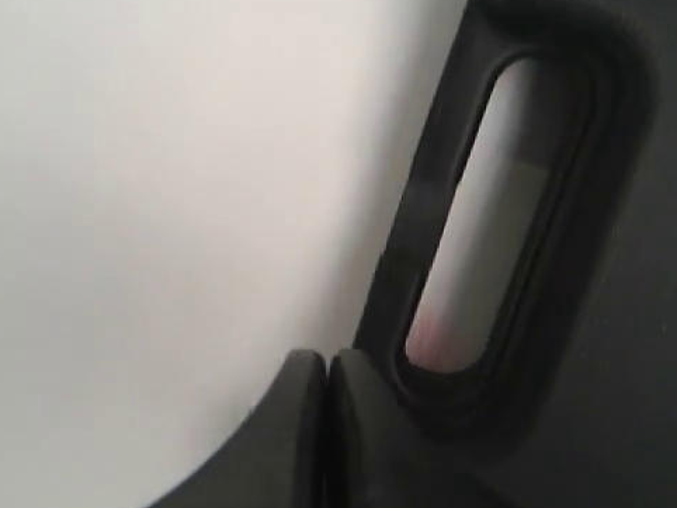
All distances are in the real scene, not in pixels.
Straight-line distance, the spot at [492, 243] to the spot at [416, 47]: 6.6 cm.
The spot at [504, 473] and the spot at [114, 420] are 14.0 cm apart.
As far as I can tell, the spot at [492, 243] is 22.3 cm from the camera.
